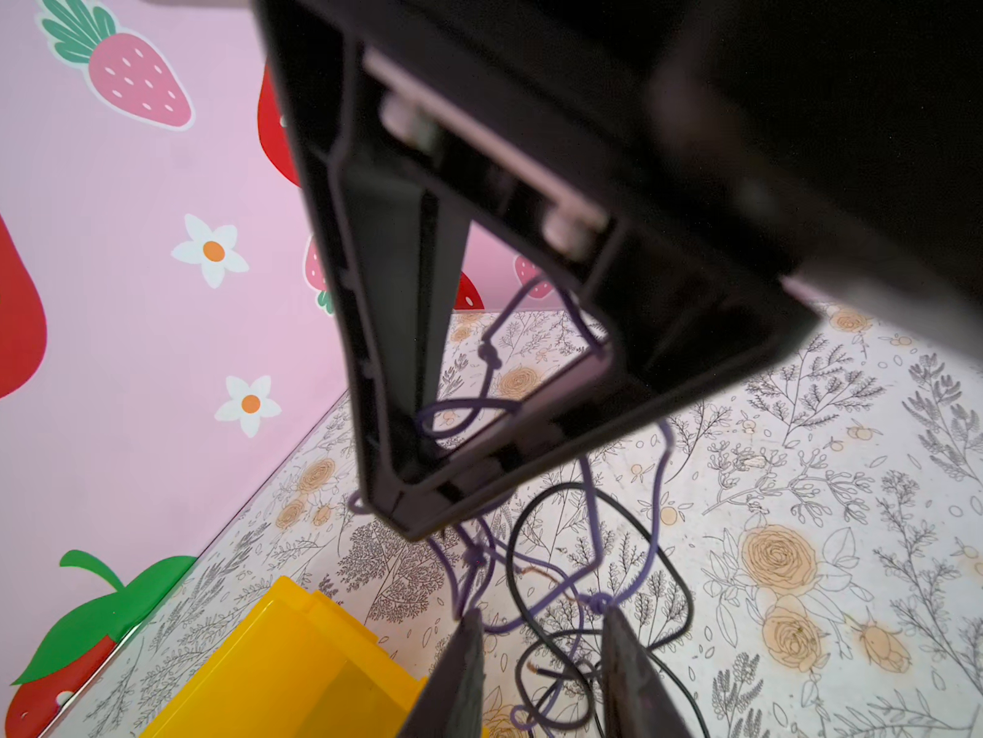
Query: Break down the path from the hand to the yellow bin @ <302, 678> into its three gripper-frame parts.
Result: left 0.142 m, then down 0.161 m, then forward 0.078 m
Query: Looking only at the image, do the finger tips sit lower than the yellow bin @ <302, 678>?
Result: no
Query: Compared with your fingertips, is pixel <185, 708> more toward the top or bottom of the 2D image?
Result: bottom
